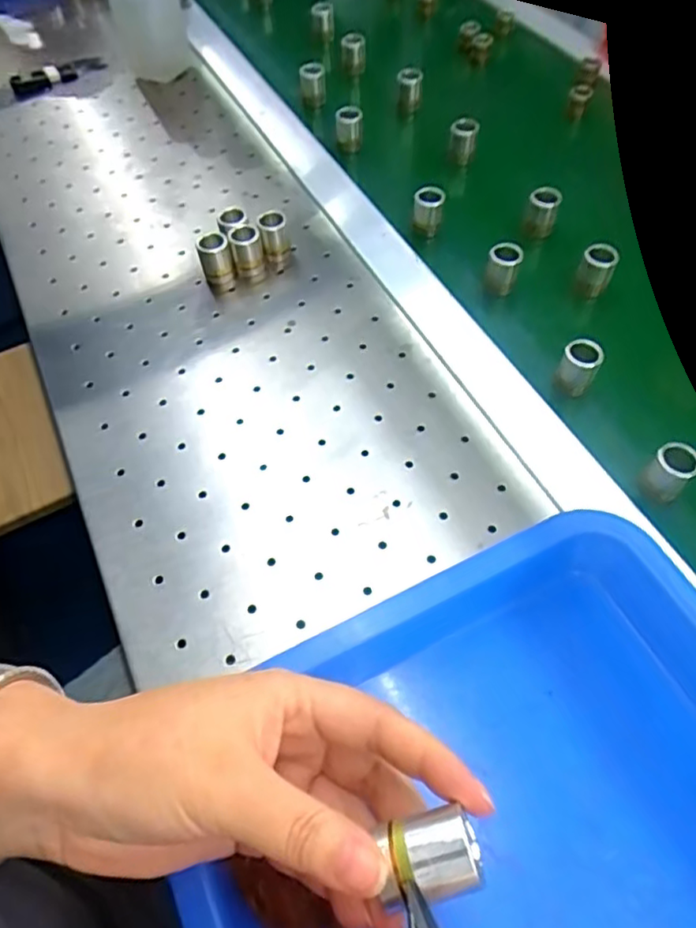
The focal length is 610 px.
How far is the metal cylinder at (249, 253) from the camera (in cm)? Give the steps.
Endpoints: (241, 225), (254, 282)
Physical size ~ 4.4 cm
Apparent size = sqrt((254 - 241)**2 + (282 - 225)**2) = 58 px
Distance from the camera = focal length * physical size / apparent size = 610 * 4.4 / 58 = 46.3 cm
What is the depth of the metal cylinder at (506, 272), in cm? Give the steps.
Endpoints: (511, 242), (492, 293)
Physical size ~ 4.0 cm
Apparent size = sqrt((511 - 492)**2 + (293 - 242)**2) = 54 px
Distance from the camera = focal length * physical size / apparent size = 610 * 4.0 / 54 = 45.2 cm
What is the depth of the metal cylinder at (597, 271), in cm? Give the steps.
Endpoints: (608, 243), (585, 298)
Physical size ~ 4.3 cm
Apparent size = sqrt((608 - 585)**2 + (298 - 243)**2) = 60 px
Distance from the camera = focal length * physical size / apparent size = 610 * 4.3 / 60 = 43.7 cm
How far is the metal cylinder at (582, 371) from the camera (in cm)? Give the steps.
Endpoints: (592, 340), (565, 393)
Physical size ~ 3.8 cm
Apparent size = sqrt((592 - 565)**2 + (393 - 340)**2) = 59 px
Distance from the camera = focal length * physical size / apparent size = 610 * 3.8 / 59 = 39.3 cm
